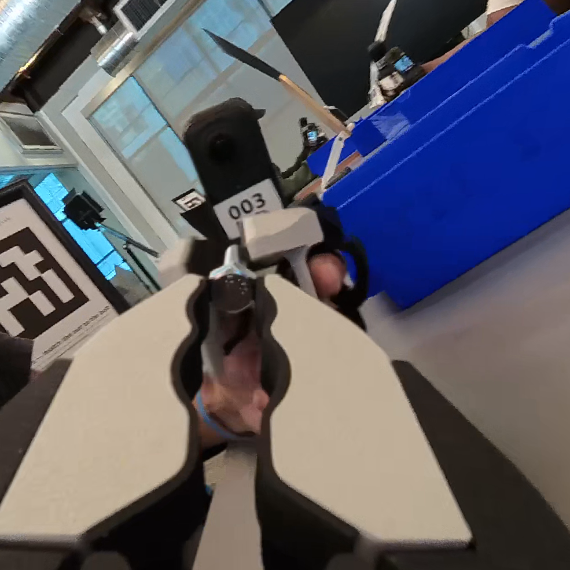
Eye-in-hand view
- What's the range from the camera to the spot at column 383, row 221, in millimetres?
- Looks like 370 mm.
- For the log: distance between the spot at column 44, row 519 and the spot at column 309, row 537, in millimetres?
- Close to 38 mm.
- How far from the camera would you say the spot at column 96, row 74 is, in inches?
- 190.6 in from the camera.
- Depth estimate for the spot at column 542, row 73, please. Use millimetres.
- Roughly 338 mm from the viewpoint.
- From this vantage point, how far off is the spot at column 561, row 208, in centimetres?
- Roughly 37.3 cm from the viewpoint.
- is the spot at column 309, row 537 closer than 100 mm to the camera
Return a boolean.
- True
